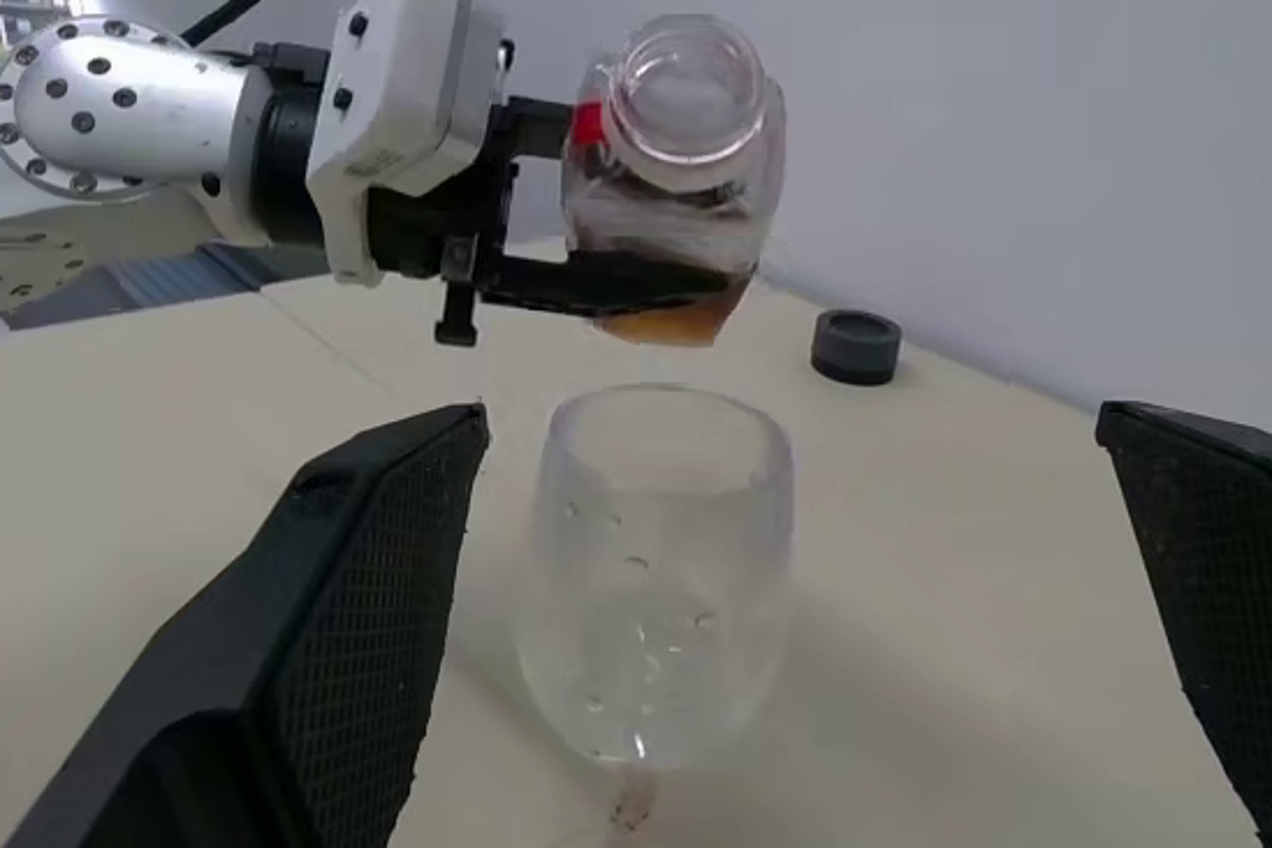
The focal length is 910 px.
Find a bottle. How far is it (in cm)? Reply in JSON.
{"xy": [675, 151], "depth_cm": 22.0}
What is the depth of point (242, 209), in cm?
25.2
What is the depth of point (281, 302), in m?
0.664
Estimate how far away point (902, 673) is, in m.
0.369
